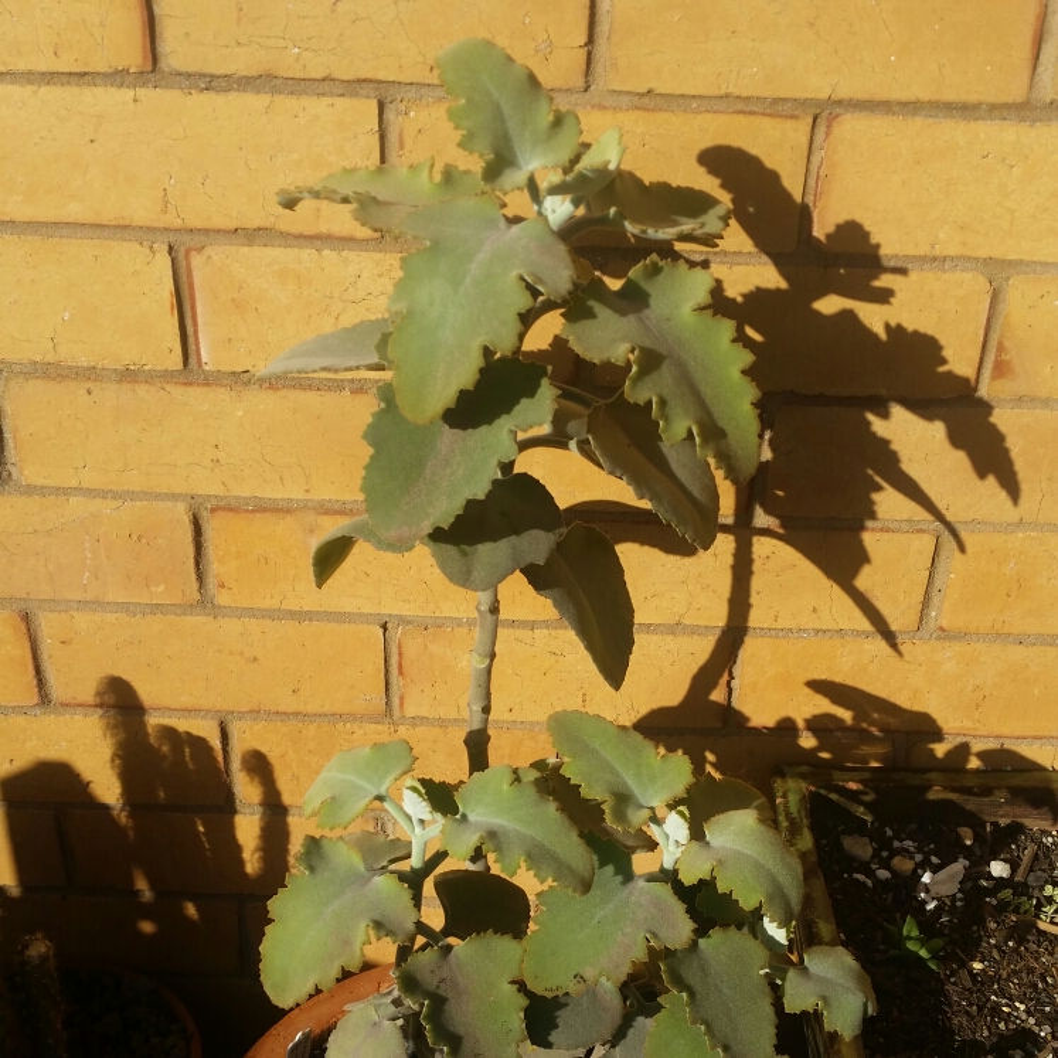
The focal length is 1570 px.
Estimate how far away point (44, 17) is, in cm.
87.3
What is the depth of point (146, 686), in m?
1.051
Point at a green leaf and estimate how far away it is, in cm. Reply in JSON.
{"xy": [673, 357], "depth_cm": 72.0}
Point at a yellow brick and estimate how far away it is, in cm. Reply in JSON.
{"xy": [674, 160], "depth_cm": 89.6}
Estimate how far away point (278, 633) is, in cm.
103.0
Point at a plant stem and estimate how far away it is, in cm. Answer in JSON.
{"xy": [482, 681], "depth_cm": 85.7}
